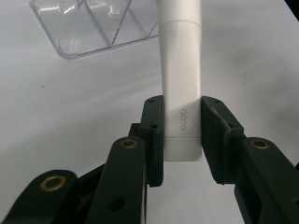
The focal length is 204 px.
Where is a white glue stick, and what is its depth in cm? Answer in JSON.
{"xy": [182, 70], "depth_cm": 10.1}
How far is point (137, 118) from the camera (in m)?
0.171
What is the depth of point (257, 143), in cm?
7.4
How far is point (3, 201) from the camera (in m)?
0.112
